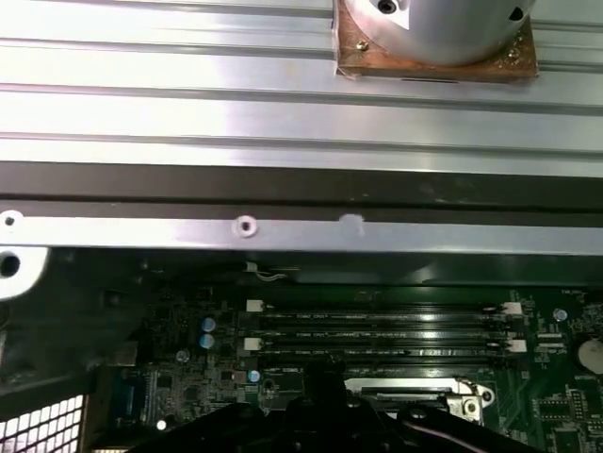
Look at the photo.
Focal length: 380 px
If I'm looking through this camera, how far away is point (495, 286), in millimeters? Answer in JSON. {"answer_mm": 232}
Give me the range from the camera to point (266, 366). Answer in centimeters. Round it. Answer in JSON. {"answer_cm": 21}
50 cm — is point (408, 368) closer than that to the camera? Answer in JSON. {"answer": true}
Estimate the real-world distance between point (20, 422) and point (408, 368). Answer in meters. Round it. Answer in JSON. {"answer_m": 0.19}
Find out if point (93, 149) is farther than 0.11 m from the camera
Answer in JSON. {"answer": true}
